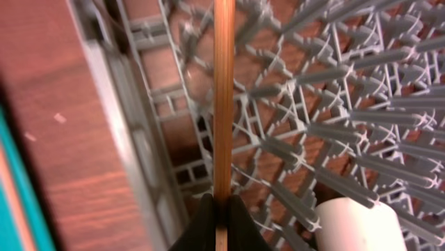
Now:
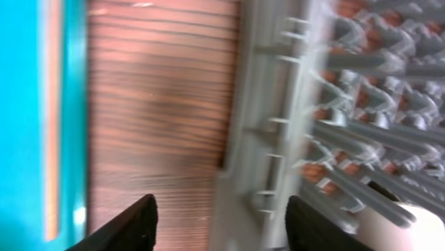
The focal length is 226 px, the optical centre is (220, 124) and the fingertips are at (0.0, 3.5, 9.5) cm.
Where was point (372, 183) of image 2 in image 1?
[317, 186]
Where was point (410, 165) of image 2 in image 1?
[354, 152]
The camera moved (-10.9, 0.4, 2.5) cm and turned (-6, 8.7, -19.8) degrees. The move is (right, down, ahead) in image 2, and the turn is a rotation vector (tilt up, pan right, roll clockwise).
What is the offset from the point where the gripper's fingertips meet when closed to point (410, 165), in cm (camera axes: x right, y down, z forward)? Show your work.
In image 1: (354, 152)
Lens distortion: small
Corrected for the turn = (354, 152) rotated by (6, -8.7, 19.8) degrees = (298, 162)
Parallax in x = 298 − 410 = -112 px
Pixels from centre = 298 − 220 = 78 px
Depth = (focal length × move right − pixels from centre × move ahead) ÷ parallax = (226 × (-10.9) − 78 × 2.5) ÷ (-112) = (-2463.4 − 195) ÷ (-112) = -2658.4 ÷ (-112) = 23.7 cm
Right of the camera ≈ 20.2 cm
Down from the camera ≈ 4.4 cm
From the fingertips = (right, down, depth) − fingertips = (20.2, 4.4, 23.7) − (0.0, 3.5, 9.5) = (20.2, 0.9, 14.2) cm
If I closed now, would that point be between the fingertips? no
